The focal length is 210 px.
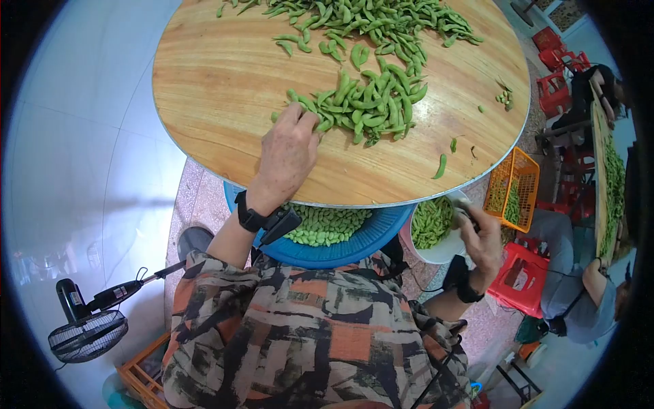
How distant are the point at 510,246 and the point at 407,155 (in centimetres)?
138.6

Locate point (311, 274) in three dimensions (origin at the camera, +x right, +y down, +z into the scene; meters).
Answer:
(-0.020, 0.130, 0.327)

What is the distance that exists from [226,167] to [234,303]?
23.4 cm

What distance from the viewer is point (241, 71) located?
0.34 m

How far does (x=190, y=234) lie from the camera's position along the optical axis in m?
1.15

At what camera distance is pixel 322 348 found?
0.669ft

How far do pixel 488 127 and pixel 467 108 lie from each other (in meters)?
0.06

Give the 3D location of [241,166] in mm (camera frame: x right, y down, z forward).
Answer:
(-145, -51, 344)

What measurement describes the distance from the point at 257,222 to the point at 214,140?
19.3 cm

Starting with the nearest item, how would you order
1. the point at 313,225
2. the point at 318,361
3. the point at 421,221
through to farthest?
1. the point at 318,361
2. the point at 313,225
3. the point at 421,221

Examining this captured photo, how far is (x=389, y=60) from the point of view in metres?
0.32

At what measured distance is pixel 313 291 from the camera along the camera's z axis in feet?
0.95

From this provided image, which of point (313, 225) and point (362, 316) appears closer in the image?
point (362, 316)

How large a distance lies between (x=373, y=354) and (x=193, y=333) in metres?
0.23

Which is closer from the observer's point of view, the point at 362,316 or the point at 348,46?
the point at 362,316

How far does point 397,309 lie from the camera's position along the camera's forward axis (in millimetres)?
277

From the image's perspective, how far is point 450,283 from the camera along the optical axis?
0.32m

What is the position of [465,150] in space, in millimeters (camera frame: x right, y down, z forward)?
(263, -84, 317)

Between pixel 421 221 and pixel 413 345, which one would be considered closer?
pixel 413 345

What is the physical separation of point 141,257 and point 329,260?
1.39 m

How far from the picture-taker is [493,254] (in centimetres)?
23.1

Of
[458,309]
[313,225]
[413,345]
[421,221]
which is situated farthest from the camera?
[421,221]

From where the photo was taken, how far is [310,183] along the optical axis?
13.33 inches
